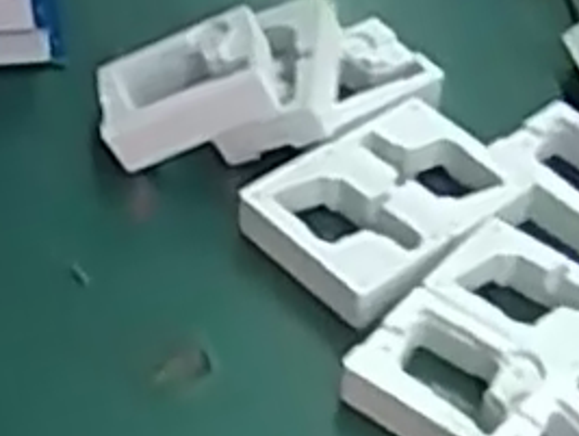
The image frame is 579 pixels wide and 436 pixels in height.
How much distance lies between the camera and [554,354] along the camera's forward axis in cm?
37.9

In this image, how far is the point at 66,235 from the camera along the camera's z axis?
42.8cm

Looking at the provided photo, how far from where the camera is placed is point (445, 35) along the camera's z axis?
0.56 metres

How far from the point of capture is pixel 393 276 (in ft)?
1.32

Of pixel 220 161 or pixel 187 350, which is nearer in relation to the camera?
pixel 187 350

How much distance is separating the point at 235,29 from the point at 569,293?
143mm

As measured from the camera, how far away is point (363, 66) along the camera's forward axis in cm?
47.7

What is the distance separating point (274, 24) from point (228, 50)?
33 millimetres

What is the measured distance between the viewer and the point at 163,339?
1.306ft

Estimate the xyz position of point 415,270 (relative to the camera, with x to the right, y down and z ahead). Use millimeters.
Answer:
(38, 16, 402)

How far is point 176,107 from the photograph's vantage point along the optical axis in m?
0.44

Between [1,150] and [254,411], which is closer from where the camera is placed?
[254,411]

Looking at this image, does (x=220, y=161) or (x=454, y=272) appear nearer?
(x=454, y=272)

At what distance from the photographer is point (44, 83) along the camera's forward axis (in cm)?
49.4

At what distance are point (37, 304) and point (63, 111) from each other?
9.1 centimetres

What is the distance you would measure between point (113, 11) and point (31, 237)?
0.15 meters

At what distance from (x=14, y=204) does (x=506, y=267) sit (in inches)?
6.28

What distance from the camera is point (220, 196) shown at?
453 millimetres

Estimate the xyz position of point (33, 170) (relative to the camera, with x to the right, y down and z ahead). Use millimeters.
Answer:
(-85, -16, 449)

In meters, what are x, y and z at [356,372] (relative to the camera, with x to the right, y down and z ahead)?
(0.019, 0.044, 0.376)
